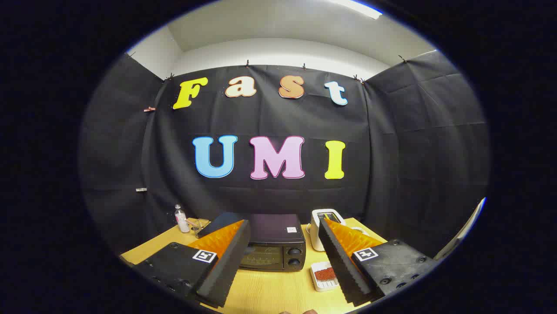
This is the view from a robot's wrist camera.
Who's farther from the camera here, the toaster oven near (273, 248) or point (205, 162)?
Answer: Point (205, 162) is farther.
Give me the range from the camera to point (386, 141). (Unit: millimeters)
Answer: It's roughly 876 mm from the lens.
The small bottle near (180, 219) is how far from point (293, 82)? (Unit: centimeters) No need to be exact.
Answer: Roughly 126 cm.
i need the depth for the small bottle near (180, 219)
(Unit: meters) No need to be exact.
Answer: 0.52 m, roughly.
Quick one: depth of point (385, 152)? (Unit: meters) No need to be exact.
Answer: 0.88 m.
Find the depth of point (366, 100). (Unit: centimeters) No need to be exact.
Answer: Around 100 cm.
